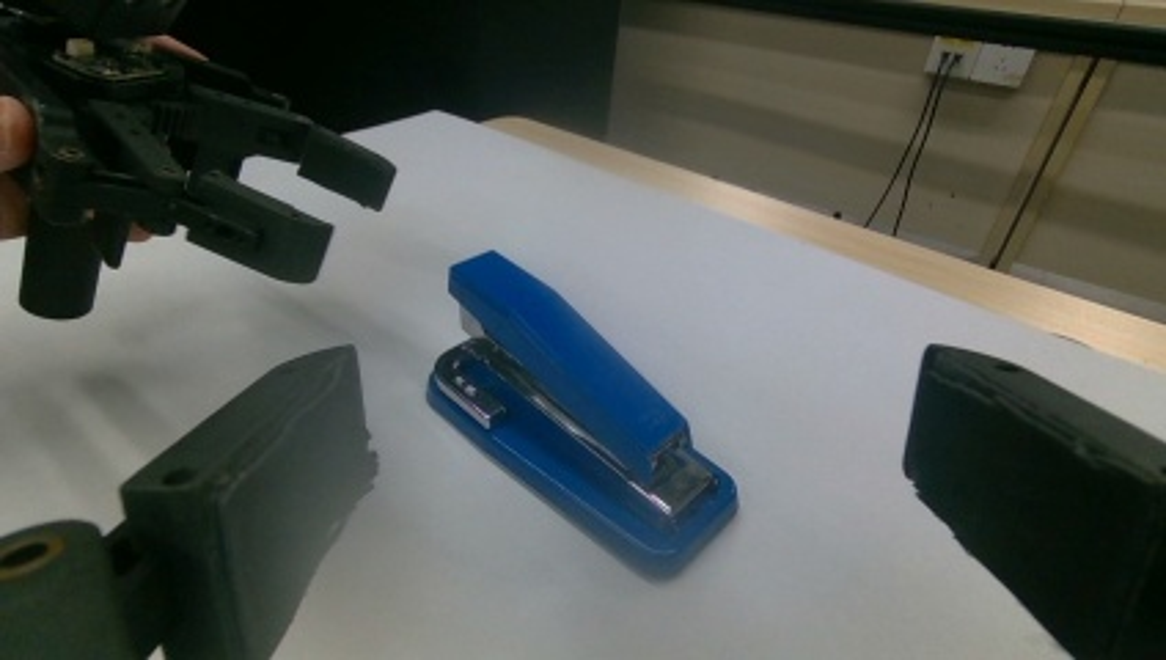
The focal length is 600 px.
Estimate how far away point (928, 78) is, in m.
1.21
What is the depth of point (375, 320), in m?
0.31
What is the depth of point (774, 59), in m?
1.36
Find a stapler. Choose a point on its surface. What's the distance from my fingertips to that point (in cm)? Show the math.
Where the fingertips would meet: pixel (629, 364), depth ≈ 11.2 cm
Stapler: pixel (537, 389), depth ≈ 22.9 cm
Forward = object depth − fingertip depth = 22.9 − 11.2 = 11.7 cm
Right of the fingertips ≈ -2.6 cm
Down from the fingertips ≈ 1.6 cm
Straight-line distance = √(forward² + right² + down²) = √(11.7² + (-2.6)² + 1.6²) = 12.1 cm
